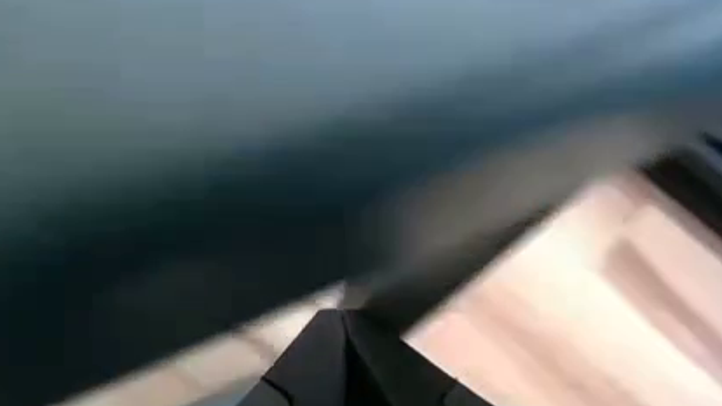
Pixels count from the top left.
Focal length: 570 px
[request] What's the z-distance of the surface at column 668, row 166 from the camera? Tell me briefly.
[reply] The distance from the camera to the surface at column 668, row 166 is 22.7 centimetres.
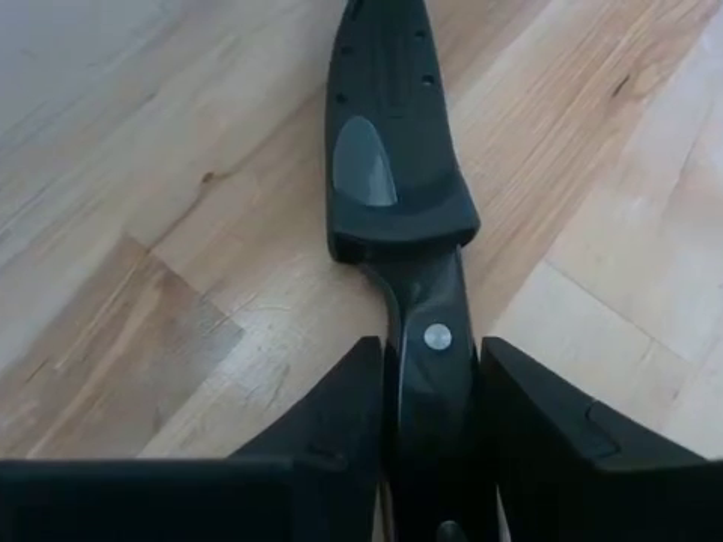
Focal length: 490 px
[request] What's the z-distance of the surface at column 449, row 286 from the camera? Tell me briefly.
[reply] The distance from the camera to the surface at column 449, row 286 is 9.4 centimetres.
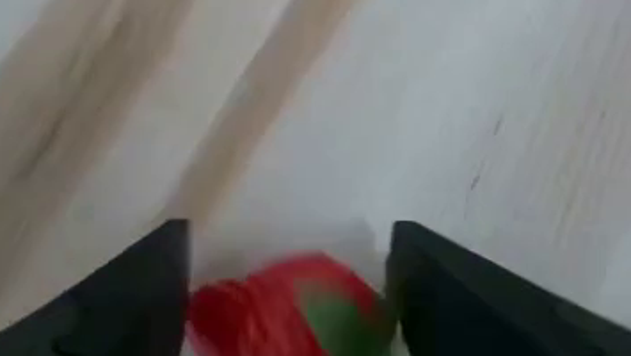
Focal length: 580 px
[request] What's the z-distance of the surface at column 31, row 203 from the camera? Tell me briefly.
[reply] The distance from the camera to the surface at column 31, row 203 is 10.9 centimetres.
